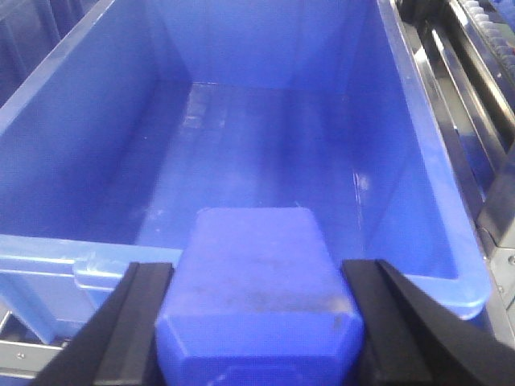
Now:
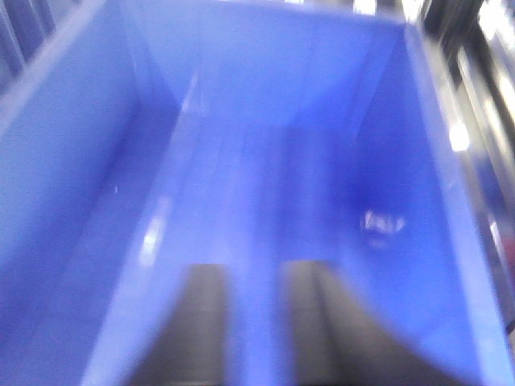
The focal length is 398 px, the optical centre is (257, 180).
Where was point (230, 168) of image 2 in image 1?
[238, 120]
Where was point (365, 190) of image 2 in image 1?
[354, 128]
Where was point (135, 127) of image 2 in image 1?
[156, 95]
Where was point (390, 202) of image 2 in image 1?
[371, 120]
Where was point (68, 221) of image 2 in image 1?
[108, 153]
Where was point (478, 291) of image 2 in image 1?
[427, 133]
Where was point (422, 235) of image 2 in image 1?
[392, 123]
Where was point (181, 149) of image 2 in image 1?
[195, 109]
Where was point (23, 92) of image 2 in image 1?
[74, 37]
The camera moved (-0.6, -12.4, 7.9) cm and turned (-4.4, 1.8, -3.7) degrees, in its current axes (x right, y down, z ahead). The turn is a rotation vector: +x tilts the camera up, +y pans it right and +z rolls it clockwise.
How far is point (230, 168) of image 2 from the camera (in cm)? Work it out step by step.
Same point in image 1: (238, 120)
Lens distortion: small
With the camera's turn undone = (238, 120) rotated by (4.4, -1.8, 3.7) degrees = (230, 87)
Shift in y = 87 - 168 = -81 px
Pixels from centre = 87 - 180 = -93 px
Depth = (focal length * move down - pixels from centre * move ahead) / shift = (398 * (-12.4) - (-93) * 7.9) / (-81) = (-4935.2 - (-734.7)) / (-81) = -4200.5 / (-81) = 51.9 cm
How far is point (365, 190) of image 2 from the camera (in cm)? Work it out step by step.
Same point in image 1: (354, 128)
Lens distortion: small
With the camera's turn undone = (354, 128) rotated by (4.4, -1.8, 3.7) degrees = (346, 103)
Shift in y = 103 - 190 = -87 px
Pixels from centre = 103 - 180 = -77 px
Depth = (focal length * move down - pixels from centre * move ahead) / shift = (398 * (-12.4) - (-77) * 7.9) / (-87) = (-4935.2 - (-608.3)) / (-87) = -4326.9 / (-87) = 49.7 cm
